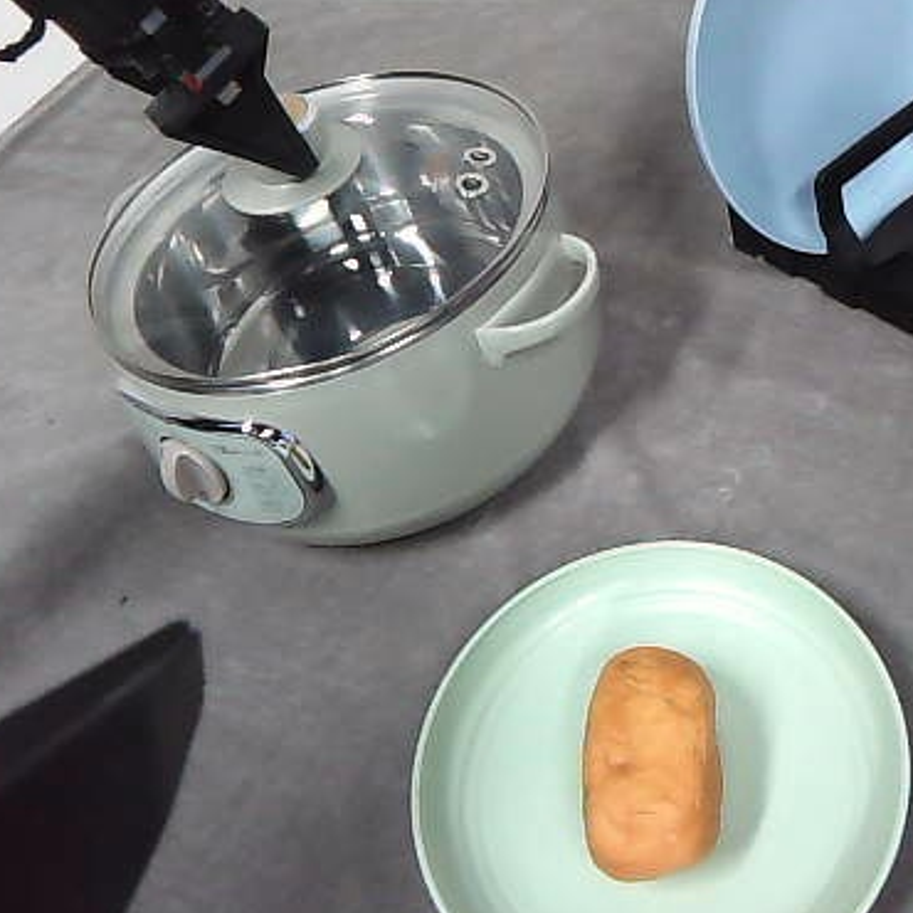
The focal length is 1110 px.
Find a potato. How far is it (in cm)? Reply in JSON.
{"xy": [655, 763], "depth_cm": 41.4}
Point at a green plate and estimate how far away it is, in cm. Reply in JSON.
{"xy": [512, 810], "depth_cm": 46.2}
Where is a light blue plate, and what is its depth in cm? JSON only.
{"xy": [835, 33], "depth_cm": 62.9}
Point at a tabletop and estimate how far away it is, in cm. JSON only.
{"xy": [805, 418], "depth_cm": 58.1}
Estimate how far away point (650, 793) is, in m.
0.408
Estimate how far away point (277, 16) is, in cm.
106.8
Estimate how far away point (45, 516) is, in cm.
66.1
